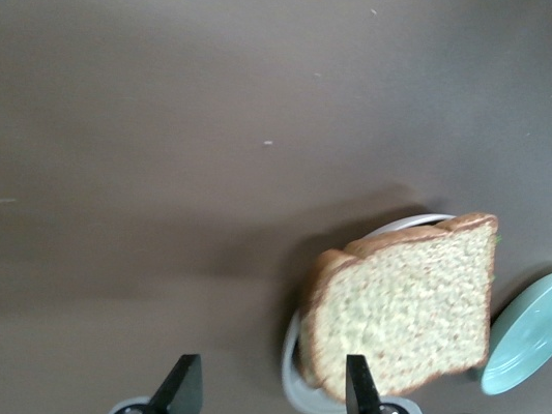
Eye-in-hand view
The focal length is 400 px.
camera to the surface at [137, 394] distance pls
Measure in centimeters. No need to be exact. 27 centimetres.
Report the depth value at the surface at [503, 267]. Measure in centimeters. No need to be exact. 41 centimetres.
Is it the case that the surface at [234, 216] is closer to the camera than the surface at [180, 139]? No.
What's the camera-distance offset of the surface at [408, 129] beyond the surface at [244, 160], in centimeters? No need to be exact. 4 centimetres.
